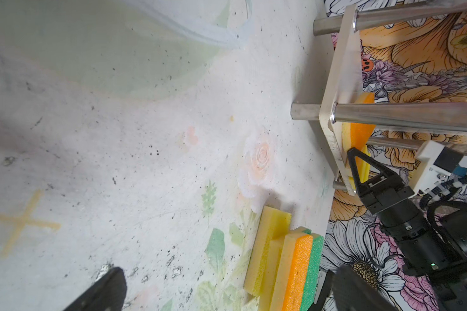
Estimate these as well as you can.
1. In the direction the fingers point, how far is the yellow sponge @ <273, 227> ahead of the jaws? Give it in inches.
6.7
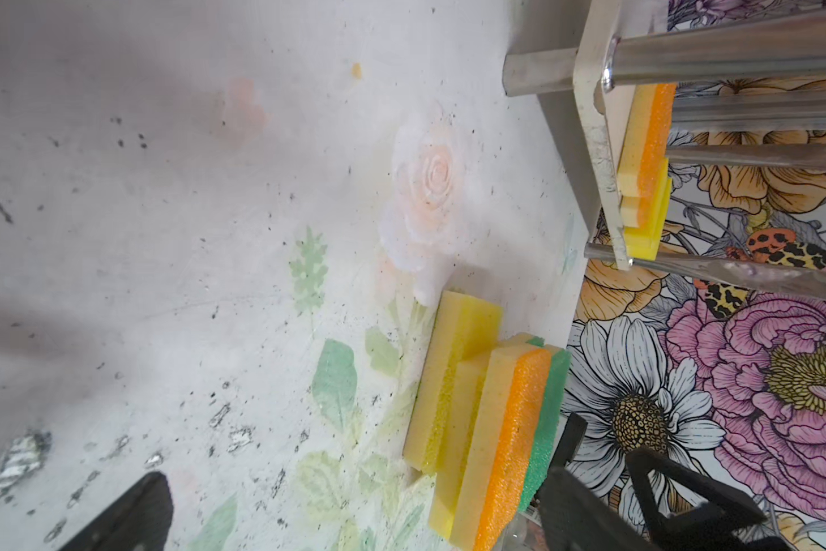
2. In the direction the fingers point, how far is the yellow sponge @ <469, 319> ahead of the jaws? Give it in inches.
6.0
